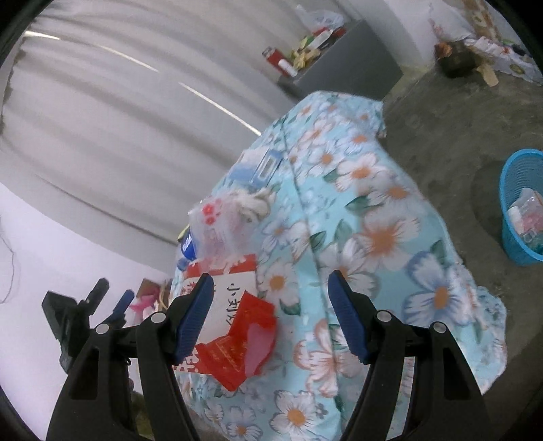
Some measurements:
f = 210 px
- How far does the camera sit from pixel x=348, y=157?
Options: 9.6 in | 2.5 in | 4.9 in
- 9.6 in
- Could you figure out which of pixel x=185, y=155 and pixel x=368, y=267 is farther away?
Options: pixel x=368, y=267 | pixel x=185, y=155
- pixel x=185, y=155
- How far into the scene is pixel x=316, y=401, counting from the camera?
Options: 5.5 in | 20.6 in | 2.9 in | 10.7 in
- 5.5 in
- Is pixel x=256, y=197 out past 6.2 in from the camera?
Options: No | Yes
- Yes
- Estimate how far from the lens pixel x=326, y=161 is.
Options: 10.9 in | 5.1 in
- 10.9 in
- how far is pixel x=348, y=157 from pixel x=326, y=161 in real life
Options: 0.4 in | 2.9 in | 1.5 in | 0.8 in
- 1.5 in
- Estimate depth: pixel x=248, y=116.
Options: 25.4 in | 41.1 in
- 41.1 in
